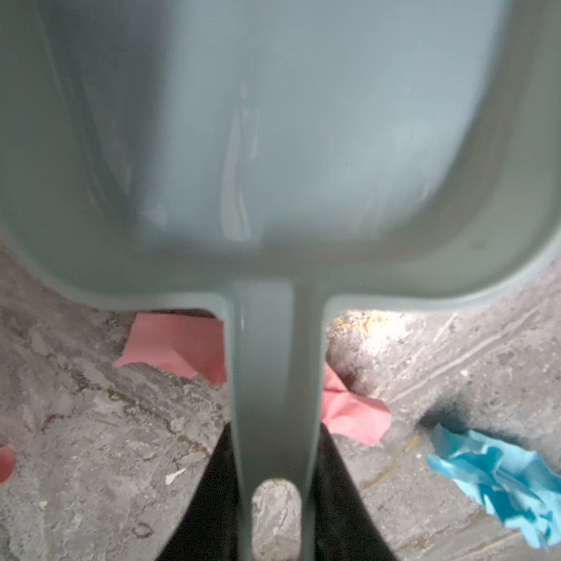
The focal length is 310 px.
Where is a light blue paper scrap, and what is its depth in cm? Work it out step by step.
Pixel: (498, 472)
Endpoints: (506, 527), (551, 470)
Apparent span = √((551 - 506)² + (527 - 470)²) = 73 px
True span ≈ 2.6 cm
Distance = focal length × true span / apparent span = 310 × 2.6 / 73 = 11.0 cm
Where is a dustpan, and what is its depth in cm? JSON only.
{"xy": [273, 164], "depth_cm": 8.5}
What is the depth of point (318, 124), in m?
0.08
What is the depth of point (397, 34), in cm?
7.4
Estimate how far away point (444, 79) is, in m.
0.08
